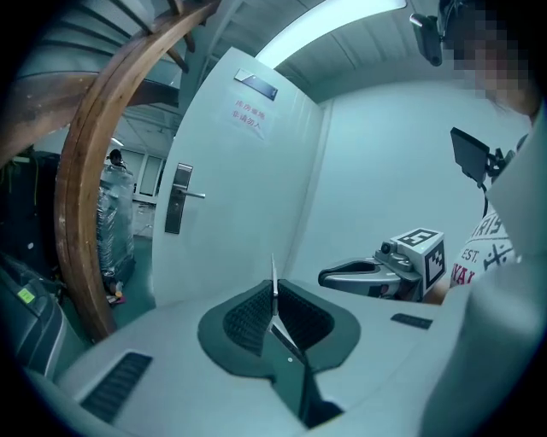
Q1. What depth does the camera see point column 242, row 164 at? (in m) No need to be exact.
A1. 0.67 m

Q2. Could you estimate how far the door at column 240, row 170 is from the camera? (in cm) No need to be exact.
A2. 68 cm

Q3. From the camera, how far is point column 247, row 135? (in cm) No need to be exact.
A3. 65 cm

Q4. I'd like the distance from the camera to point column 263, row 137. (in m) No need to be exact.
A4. 0.70 m

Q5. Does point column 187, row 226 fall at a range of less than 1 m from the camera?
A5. yes

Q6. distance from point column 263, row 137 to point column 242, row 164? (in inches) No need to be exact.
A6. 9 in

